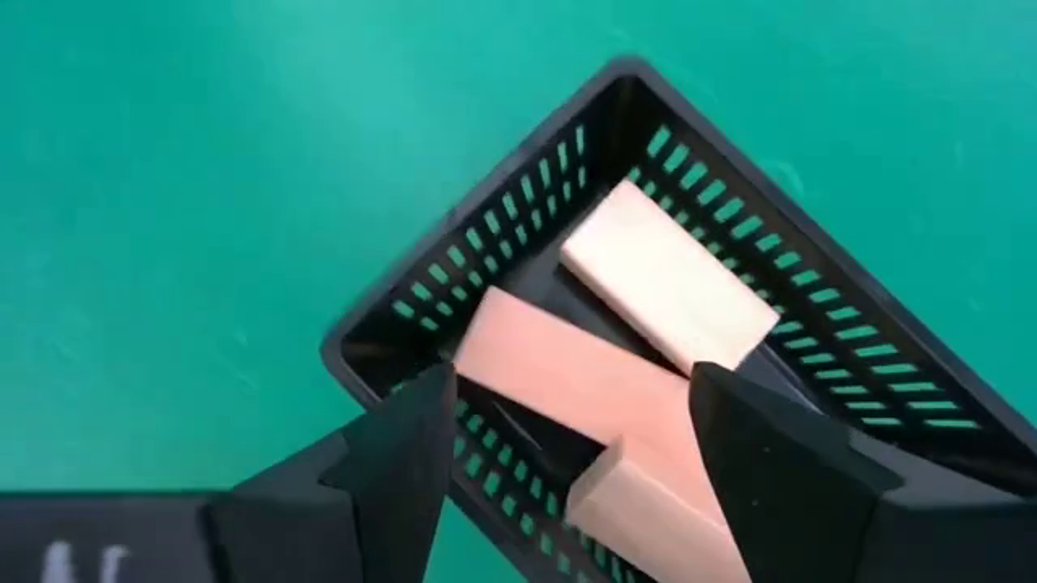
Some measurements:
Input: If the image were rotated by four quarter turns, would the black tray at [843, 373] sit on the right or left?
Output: right
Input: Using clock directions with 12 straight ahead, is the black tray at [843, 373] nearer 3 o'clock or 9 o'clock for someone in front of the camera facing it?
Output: 9 o'clock
